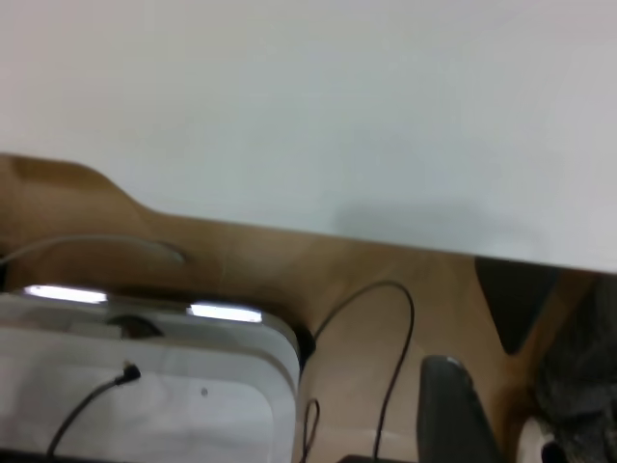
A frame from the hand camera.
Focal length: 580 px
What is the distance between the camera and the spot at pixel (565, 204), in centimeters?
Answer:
39.0
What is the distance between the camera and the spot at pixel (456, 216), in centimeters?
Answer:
39.1
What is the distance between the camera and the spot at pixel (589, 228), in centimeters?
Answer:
39.2
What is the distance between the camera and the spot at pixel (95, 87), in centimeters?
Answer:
38.1
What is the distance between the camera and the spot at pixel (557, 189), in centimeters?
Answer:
38.9
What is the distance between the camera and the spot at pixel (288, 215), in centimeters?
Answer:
39.0
